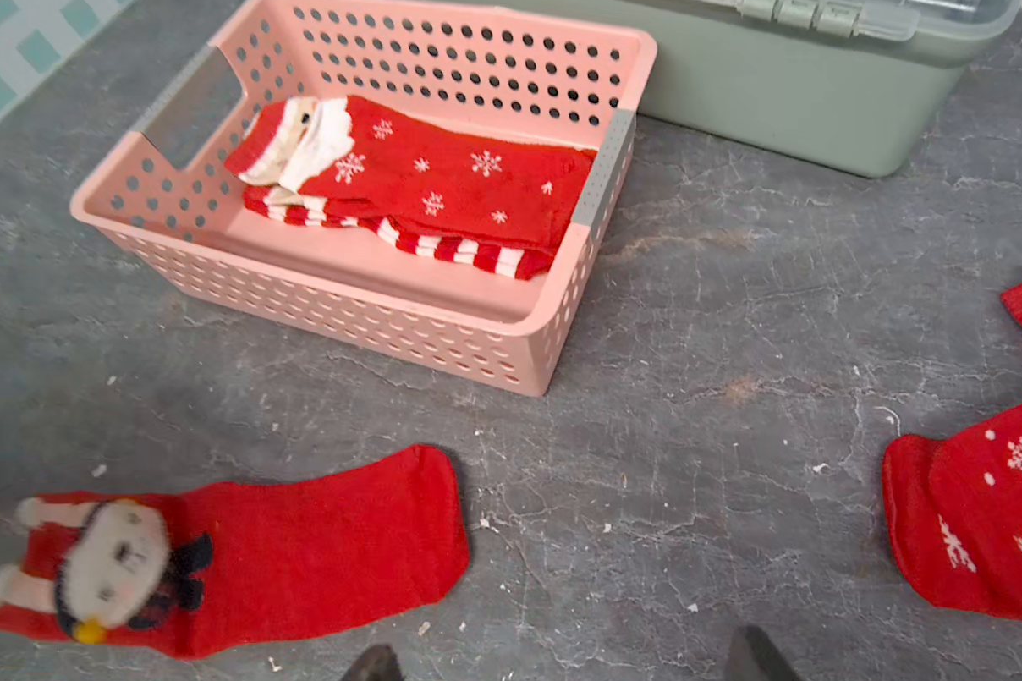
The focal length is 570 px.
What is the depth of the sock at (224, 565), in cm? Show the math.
True size ≈ 8.4 cm
Opposite edges: (213, 485), (235, 645)
Size in the image = √((235 − 213)² + (645 − 485)²) = 162 px
Distance = focal length × true size ÷ size in the image = 570 × 8.4 ÷ 162 = 29.6 cm
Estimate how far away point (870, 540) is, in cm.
27.9
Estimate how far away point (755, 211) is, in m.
0.380
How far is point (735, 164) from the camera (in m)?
0.401
